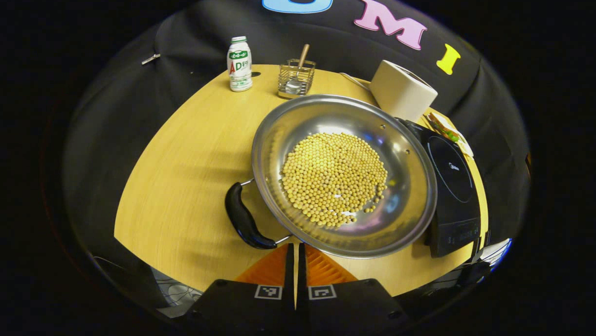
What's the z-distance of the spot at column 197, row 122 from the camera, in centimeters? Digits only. 28.7
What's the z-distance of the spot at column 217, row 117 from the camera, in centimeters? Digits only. 30.0
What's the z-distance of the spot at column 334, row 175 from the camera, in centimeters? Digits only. 22.9
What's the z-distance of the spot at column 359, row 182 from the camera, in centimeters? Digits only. 22.7
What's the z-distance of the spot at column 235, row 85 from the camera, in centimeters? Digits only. 34.4
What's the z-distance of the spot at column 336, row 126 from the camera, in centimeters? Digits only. 26.5
